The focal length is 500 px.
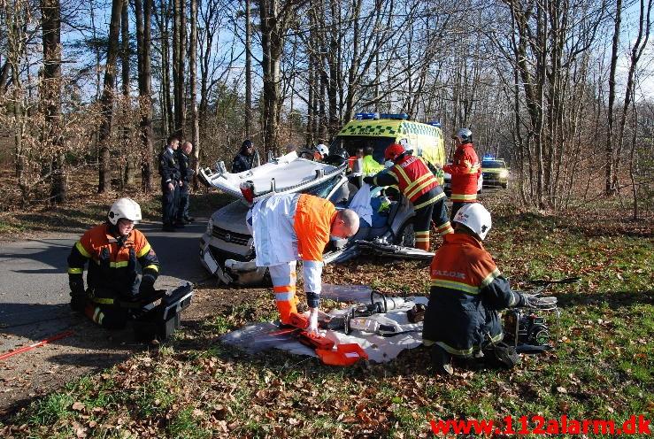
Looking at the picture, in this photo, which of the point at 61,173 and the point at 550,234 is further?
the point at 61,173

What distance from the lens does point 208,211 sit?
14922mm

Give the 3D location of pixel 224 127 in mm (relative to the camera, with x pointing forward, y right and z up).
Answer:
(24859, -5152, 4641)

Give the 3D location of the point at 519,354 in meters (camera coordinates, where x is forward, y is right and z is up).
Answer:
(4.75, 1.85, -1.29)

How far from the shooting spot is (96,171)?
671 inches

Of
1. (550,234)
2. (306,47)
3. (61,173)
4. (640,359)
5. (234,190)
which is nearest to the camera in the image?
(640,359)

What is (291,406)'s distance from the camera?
12.9 ft

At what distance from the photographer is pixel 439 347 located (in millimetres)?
4406

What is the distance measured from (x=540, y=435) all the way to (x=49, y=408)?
3548 millimetres

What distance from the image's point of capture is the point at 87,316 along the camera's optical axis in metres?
5.50

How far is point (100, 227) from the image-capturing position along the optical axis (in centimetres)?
536

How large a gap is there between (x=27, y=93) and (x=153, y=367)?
398 inches

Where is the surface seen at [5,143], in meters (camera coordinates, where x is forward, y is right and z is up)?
(11.95, -7.75, 1.82)

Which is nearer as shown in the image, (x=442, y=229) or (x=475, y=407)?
(x=475, y=407)

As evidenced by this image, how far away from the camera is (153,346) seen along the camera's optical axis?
5000 millimetres

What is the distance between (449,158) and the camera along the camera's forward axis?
3772 centimetres

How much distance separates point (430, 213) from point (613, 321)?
2.96m

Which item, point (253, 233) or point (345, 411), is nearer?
point (345, 411)

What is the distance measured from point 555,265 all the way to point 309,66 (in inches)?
480

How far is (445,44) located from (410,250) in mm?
10702

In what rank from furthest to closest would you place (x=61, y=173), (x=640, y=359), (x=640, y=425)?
(x=61, y=173) → (x=640, y=359) → (x=640, y=425)

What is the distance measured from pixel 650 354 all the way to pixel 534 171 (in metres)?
11.5

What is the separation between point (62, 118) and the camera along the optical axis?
1208 centimetres
